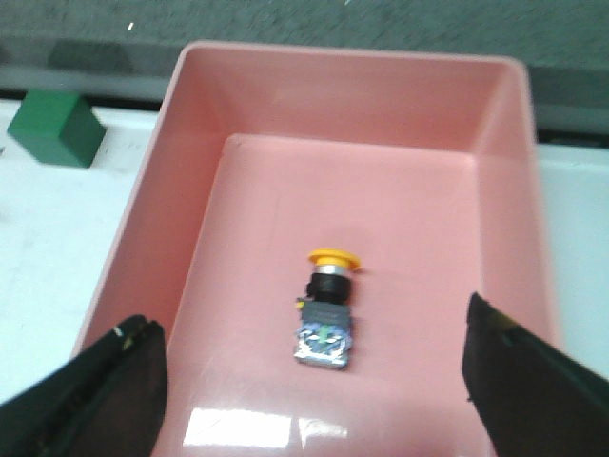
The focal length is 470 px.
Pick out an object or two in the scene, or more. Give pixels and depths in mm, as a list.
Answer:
- pink bin (257,114): 393 mm
- button (326,309): 310 mm

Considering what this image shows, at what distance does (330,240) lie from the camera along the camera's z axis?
0.370 m

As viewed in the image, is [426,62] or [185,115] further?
[185,115]

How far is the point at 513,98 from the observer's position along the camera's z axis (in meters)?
0.314

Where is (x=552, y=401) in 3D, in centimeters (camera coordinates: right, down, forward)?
(4.1, 3.0, 7.8)

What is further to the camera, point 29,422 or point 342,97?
point 342,97

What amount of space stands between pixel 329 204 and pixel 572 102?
0.201 meters

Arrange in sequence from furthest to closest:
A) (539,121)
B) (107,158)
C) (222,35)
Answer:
(107,158) → (539,121) → (222,35)

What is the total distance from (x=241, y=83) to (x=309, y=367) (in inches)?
8.52

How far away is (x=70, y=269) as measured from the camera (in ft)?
1.238

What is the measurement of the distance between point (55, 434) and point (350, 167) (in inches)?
13.67

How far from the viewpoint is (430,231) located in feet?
1.208

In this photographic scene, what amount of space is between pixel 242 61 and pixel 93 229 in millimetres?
187

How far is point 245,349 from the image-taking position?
13.14 inches

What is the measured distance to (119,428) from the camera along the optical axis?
9.4 cm

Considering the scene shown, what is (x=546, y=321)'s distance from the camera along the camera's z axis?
23.7cm

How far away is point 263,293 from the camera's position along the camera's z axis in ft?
1.157

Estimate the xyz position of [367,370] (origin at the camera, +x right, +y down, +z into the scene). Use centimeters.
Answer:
(4.5, 10.5, 32.2)
